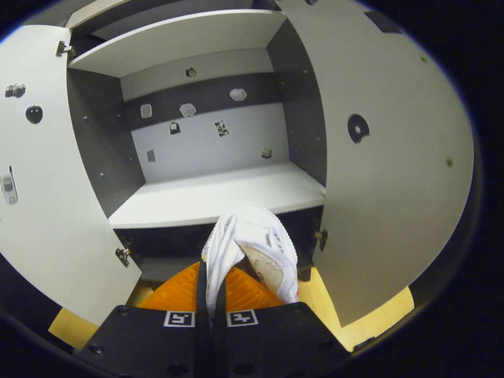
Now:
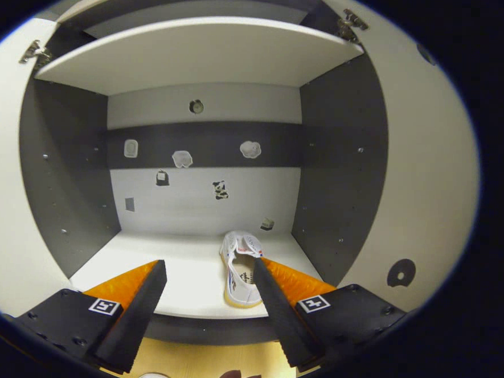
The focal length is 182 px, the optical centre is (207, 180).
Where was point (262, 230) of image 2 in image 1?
[263, 158]
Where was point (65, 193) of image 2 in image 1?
[101, 145]
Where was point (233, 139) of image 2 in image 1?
[223, 89]
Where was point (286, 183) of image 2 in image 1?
[273, 115]
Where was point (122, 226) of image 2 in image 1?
[146, 178]
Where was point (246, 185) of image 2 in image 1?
[241, 122]
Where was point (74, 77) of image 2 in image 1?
[94, 66]
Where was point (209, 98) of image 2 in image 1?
[199, 65]
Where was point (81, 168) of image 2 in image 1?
[110, 128]
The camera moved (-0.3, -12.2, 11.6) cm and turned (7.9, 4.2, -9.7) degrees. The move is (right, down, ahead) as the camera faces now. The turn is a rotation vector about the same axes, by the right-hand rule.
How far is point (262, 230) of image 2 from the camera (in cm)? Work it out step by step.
In image 1: (263, 158)
Lens distortion: too large to triangulate
Depth by eye: about 46.0 cm
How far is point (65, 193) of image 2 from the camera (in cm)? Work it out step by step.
In image 1: (101, 145)
Lens distortion: too large to triangulate
Depth by eye: about 27.8 cm
